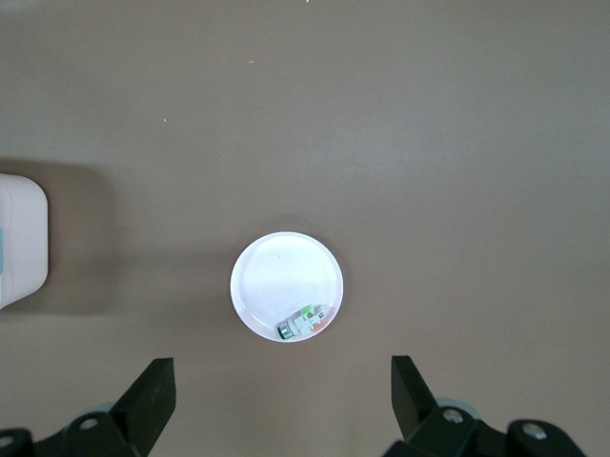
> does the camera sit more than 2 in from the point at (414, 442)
yes
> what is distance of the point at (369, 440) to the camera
around 25.4 in
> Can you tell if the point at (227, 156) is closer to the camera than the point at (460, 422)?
no
